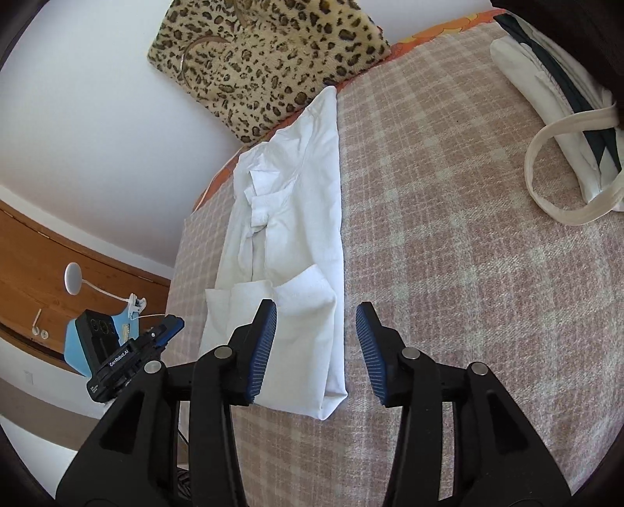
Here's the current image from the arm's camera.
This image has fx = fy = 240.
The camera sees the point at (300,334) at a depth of 19.9 cm.
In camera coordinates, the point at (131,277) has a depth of 135.8 cm.
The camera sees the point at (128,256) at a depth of 138.7 cm.
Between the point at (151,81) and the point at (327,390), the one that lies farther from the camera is the point at (151,81).
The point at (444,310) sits 13.1 cm from the camera.
